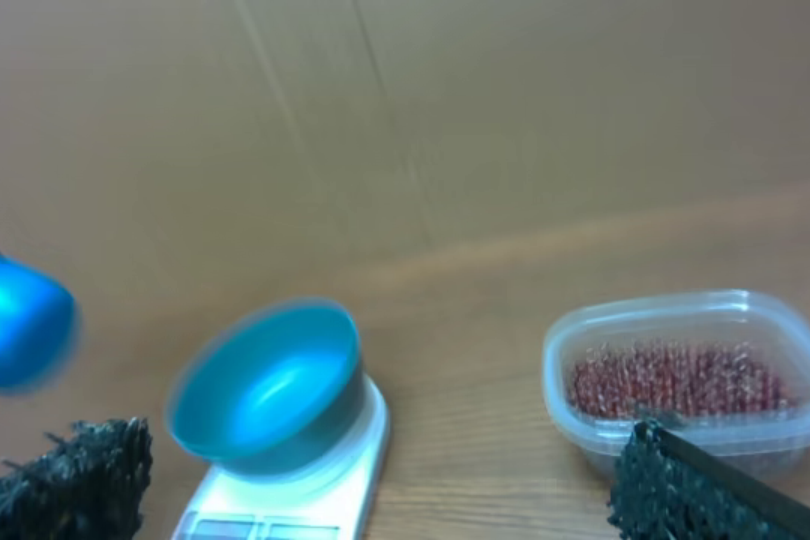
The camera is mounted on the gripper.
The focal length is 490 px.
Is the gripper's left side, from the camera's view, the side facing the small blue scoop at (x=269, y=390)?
yes
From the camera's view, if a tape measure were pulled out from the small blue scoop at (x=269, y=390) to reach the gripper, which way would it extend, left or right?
right
